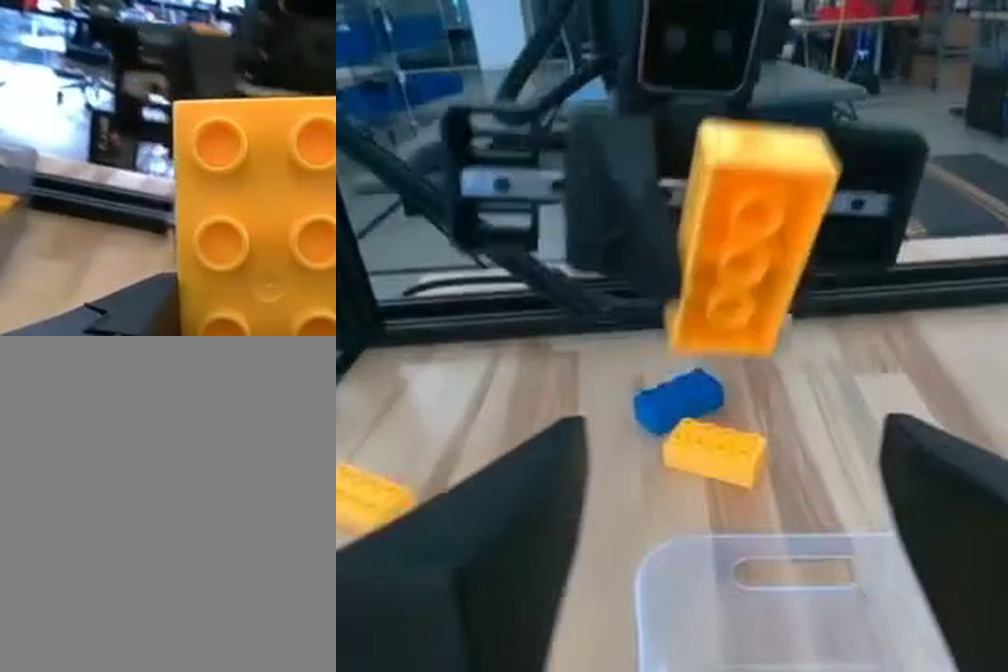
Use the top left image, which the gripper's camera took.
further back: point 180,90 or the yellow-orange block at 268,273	point 180,90
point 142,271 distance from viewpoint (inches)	21.8
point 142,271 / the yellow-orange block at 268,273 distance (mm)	468
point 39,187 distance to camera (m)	0.693
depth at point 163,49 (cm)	24.6
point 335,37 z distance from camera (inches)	9.3
